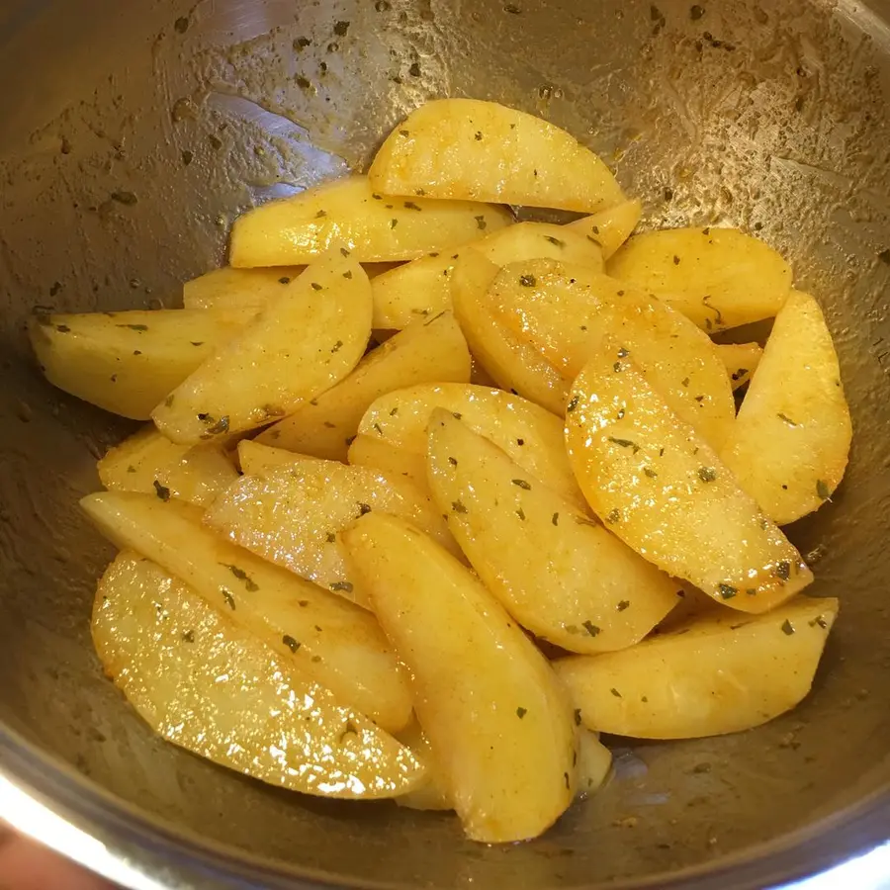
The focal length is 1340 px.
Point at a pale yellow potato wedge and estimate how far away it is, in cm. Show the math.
Location: (471, 682)
Edges: (379, 513), (545, 828)
Apparent size = sqrt((545 - 379)^2 + (828 - 513)^2) = 356 px
Real size ≈ 8.0 cm
Distance from the camera = focal length * real size / apparent size = 1340 * 8.0 / 356 = 30.1 cm
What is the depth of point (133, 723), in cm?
30.8
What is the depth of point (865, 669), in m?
0.322
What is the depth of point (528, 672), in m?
0.301
